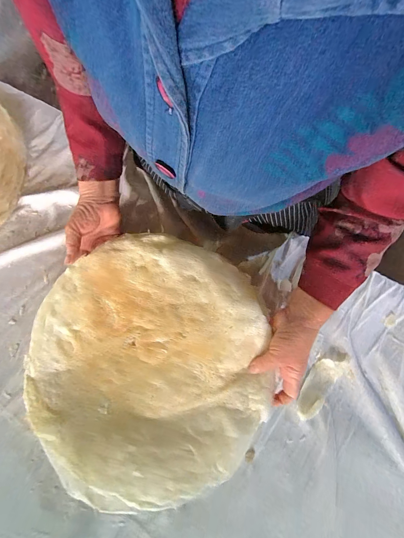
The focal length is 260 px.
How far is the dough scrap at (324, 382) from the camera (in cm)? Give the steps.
Endpoints: (345, 352), (298, 416)
Physical size ≈ 12.9 cm
Size in the image = sqrt((345 - 298)^2 + (416 - 352)^2) = 79 px
Distance = focal length * physical size / size in the image = 260 * 12.9 / 79 = 42.5 cm
